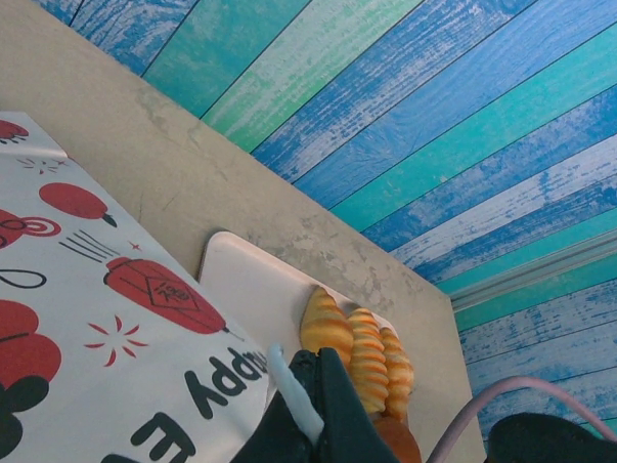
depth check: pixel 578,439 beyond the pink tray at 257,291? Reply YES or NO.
NO.
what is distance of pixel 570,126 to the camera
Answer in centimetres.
61.3
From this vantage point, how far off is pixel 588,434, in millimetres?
207
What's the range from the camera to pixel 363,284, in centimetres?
69.6
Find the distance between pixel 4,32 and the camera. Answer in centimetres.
40.7
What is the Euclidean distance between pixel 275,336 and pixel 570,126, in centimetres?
55.0
